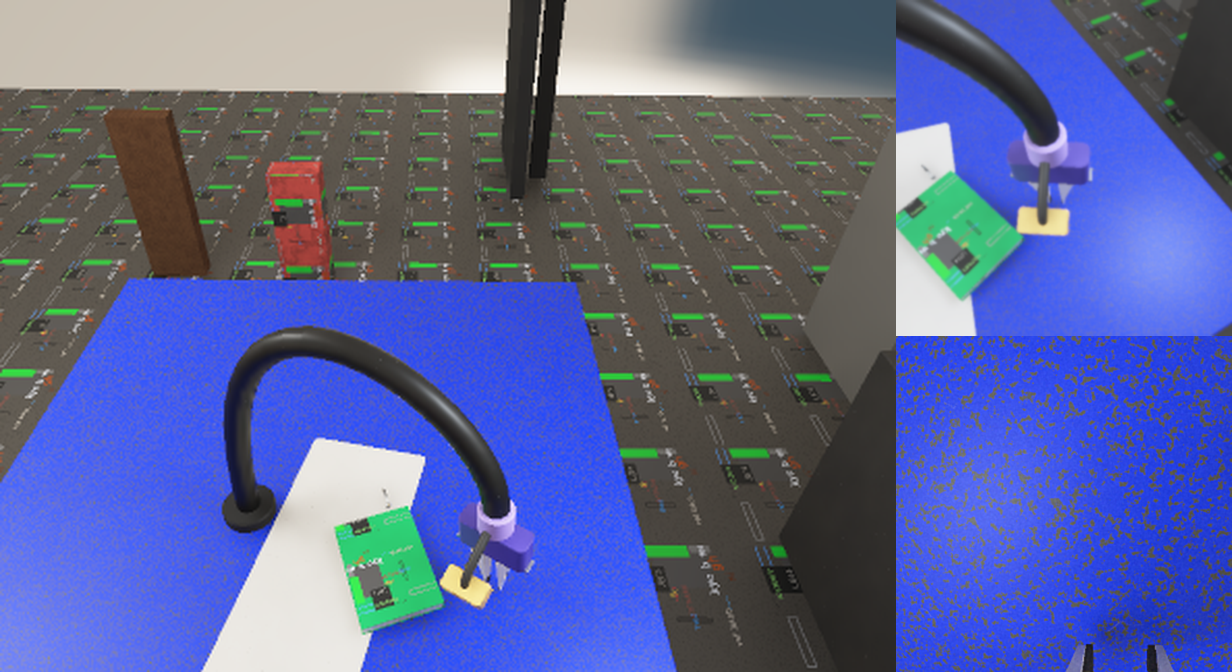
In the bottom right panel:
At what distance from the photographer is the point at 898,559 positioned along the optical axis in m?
0.13

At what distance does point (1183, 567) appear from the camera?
106 mm

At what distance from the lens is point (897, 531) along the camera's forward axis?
0.12 meters

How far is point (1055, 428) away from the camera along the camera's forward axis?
0.10 metres

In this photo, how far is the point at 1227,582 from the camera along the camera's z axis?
0.342ft

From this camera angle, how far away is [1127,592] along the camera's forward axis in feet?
0.37

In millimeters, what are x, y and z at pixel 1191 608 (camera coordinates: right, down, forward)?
(42, 34, 109)

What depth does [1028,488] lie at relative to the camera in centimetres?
10.9

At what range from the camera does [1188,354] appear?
90 mm

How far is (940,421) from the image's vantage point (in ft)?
0.36

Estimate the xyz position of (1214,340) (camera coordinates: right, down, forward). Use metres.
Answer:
(0.040, -0.047, 0.087)
